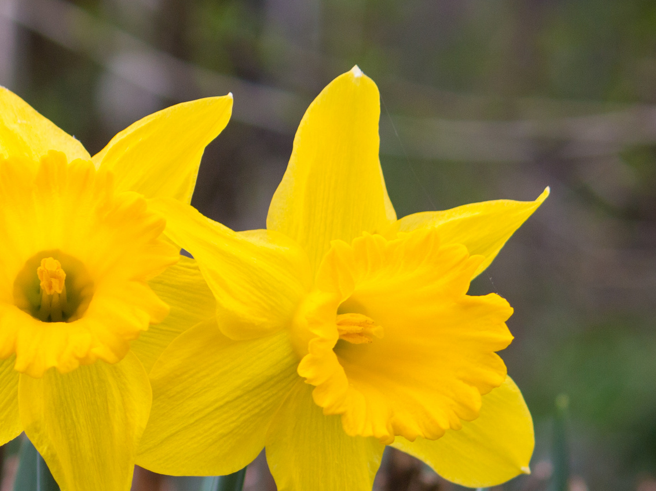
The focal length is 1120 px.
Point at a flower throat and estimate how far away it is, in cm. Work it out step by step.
Pixel: (53, 287)
Edges: (15, 280), (91, 294)
Size in pixels = sqrt((91 - 15)^2 + (294 - 280)^2) = 77 px
Actual size: about 1.5 cm
Depth = focal length * actual size / size in pixels = 1120 * 1.5 / 77 = 21.8 cm
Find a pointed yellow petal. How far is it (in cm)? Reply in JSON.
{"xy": [325, 485], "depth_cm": 20.5}
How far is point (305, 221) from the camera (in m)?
0.211
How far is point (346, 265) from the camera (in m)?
0.203
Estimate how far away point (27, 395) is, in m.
0.195
